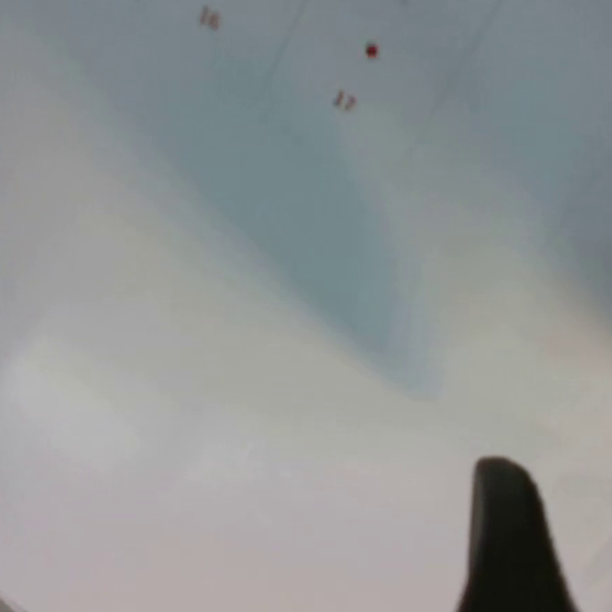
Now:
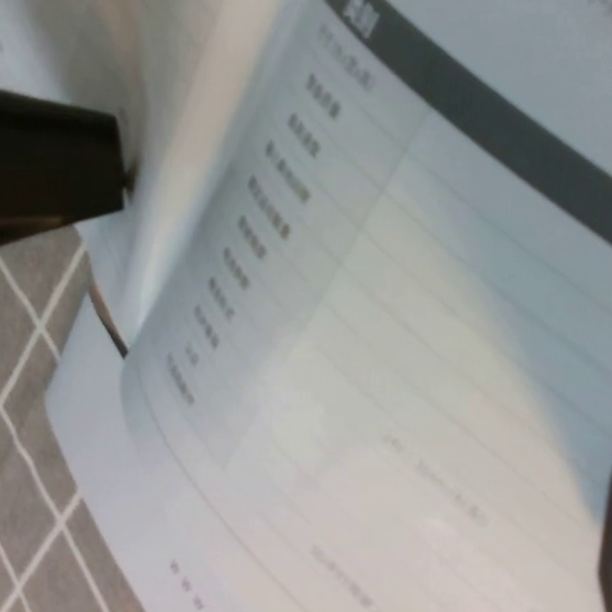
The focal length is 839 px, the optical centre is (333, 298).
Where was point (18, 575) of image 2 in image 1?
out of view
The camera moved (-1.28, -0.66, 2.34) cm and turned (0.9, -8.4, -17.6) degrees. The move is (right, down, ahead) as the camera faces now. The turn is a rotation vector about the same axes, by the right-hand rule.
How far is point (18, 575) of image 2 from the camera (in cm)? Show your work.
Same point in image 1: out of view, so can't triangulate
Depth ≈ 28.9 cm
